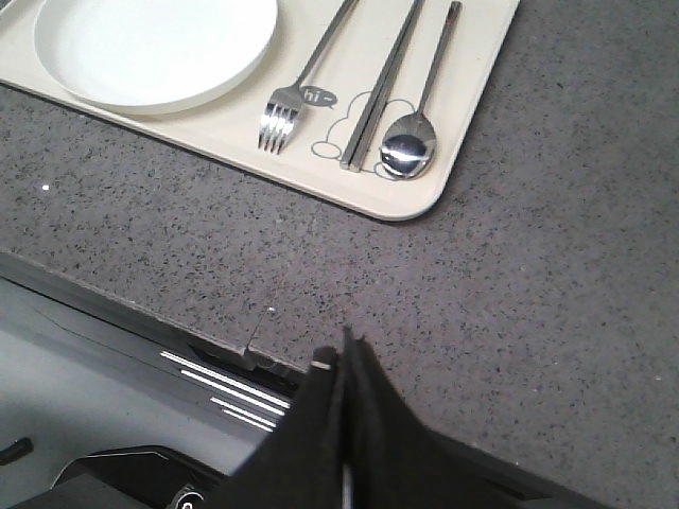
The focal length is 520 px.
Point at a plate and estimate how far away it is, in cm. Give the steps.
Location: (142, 57)
Edges: (38, 57), (261, 57)
Apparent size = 261 - 38 = 223 px
Physical size ≈ 16.8 cm
Distance = focal length × physical size / apparent size = 520 × 16.8 / 223 = 39.2 cm
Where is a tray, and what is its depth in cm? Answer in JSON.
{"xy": [218, 129], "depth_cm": 37.5}
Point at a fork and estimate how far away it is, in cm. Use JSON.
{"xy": [283, 106], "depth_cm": 36.8}
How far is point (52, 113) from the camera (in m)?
0.384
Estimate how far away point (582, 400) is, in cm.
28.7
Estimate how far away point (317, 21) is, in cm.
42.7
